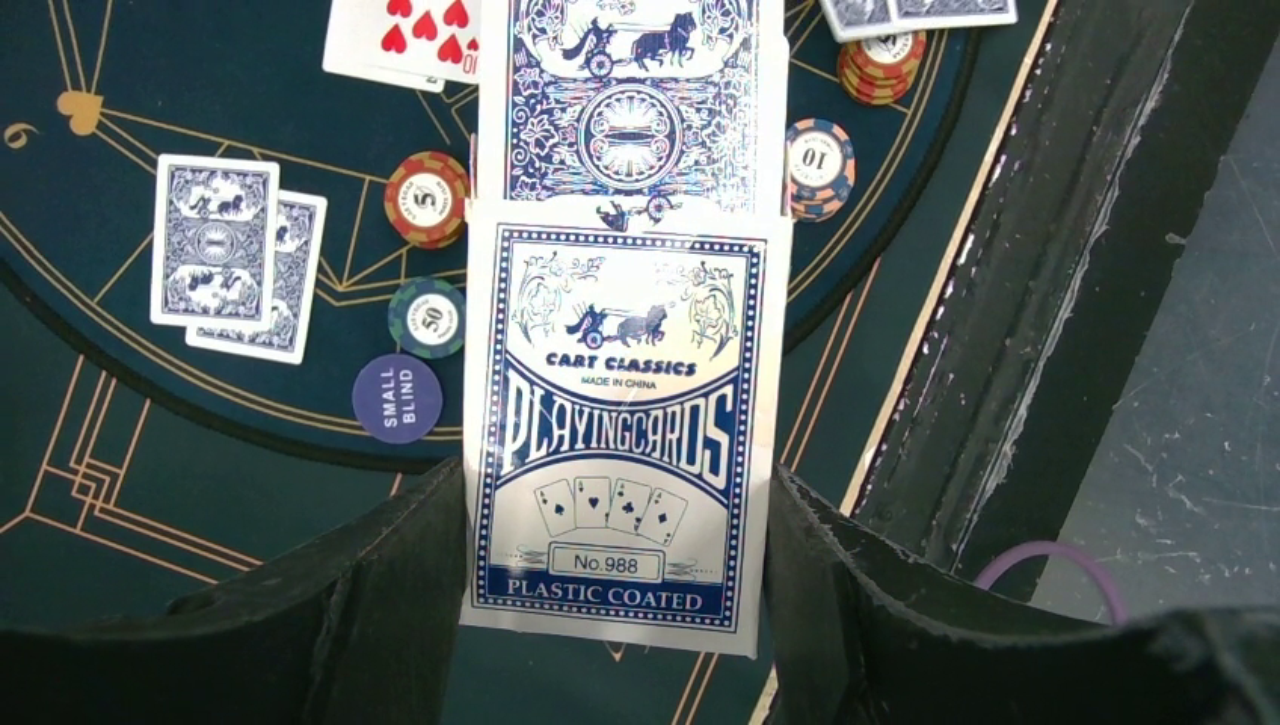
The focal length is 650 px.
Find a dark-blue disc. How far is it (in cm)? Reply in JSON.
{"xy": [397, 397], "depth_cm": 33.8}
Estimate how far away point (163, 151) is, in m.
0.332
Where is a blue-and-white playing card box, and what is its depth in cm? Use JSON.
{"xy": [622, 431], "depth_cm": 12.6}
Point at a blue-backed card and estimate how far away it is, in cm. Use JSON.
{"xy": [631, 106], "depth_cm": 13.1}
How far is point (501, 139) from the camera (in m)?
0.131
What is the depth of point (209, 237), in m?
0.335
